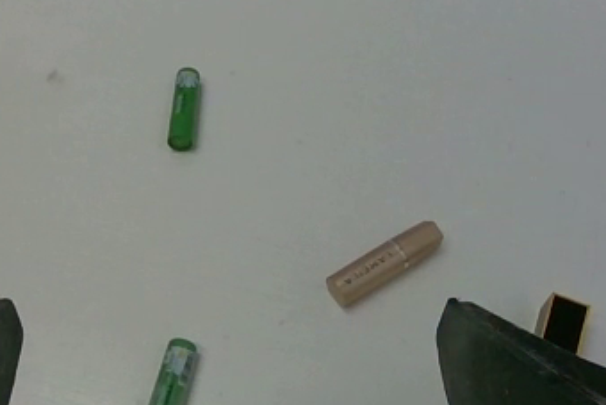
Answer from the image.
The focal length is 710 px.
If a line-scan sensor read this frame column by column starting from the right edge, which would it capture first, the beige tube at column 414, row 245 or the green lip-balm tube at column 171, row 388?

the beige tube

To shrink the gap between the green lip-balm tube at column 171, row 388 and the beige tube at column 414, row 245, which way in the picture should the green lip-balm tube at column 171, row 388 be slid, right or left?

right

